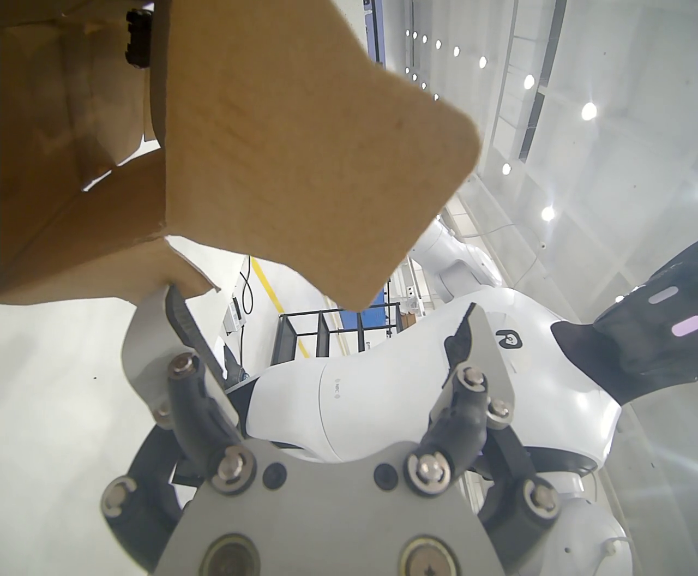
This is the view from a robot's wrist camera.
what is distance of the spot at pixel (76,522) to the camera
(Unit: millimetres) 197 mm
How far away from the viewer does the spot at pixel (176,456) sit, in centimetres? 7.7 cm
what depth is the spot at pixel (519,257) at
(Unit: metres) 4.215 m
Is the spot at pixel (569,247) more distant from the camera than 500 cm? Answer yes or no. No
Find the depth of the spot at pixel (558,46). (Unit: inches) 113.2 in
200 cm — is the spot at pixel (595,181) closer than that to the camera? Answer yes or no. No
